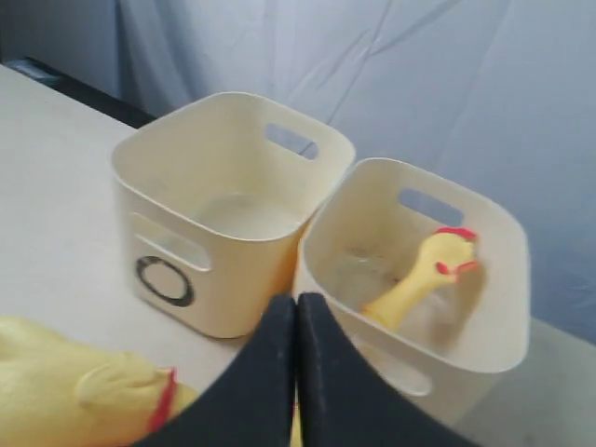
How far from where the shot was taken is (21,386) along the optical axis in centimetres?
29.4

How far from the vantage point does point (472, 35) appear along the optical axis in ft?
1.825

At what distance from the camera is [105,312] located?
439 mm

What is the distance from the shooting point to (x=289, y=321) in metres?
0.098

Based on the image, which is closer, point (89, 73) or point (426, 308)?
point (426, 308)

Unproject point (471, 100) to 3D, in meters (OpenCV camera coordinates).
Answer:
(0.225, -0.133, 0.594)

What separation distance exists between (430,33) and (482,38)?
6.2cm

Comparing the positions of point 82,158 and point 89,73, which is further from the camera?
point 89,73

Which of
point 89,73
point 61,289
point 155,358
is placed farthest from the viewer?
point 89,73

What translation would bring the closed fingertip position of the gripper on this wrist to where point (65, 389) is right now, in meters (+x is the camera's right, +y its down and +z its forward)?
(-0.148, 0.088, 0.178)

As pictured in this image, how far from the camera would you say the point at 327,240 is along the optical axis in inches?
19.45

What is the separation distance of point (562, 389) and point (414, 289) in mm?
200

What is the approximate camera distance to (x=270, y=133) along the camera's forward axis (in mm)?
588

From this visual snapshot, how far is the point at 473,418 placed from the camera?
1.445 feet

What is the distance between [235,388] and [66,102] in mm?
745

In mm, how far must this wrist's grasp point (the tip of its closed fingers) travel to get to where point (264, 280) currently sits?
271

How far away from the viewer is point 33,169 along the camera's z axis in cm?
57.3

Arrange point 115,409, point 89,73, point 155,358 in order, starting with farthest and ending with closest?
point 89,73 → point 155,358 → point 115,409

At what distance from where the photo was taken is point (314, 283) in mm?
327

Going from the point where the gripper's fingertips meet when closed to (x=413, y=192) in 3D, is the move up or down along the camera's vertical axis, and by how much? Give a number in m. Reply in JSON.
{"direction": "up", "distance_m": 0.045}

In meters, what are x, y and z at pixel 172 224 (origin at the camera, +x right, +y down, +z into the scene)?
(-0.097, 0.017, 0.359)

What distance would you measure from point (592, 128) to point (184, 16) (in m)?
0.603

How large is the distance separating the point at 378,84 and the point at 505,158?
0.644 ft

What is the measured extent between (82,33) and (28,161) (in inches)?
16.16

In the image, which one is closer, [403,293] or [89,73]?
[403,293]

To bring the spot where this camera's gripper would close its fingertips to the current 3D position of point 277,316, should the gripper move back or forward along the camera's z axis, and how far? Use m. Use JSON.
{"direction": "back", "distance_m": 0.019}

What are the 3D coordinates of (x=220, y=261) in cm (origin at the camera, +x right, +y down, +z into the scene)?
(-6.0, 4.5, 35.9)
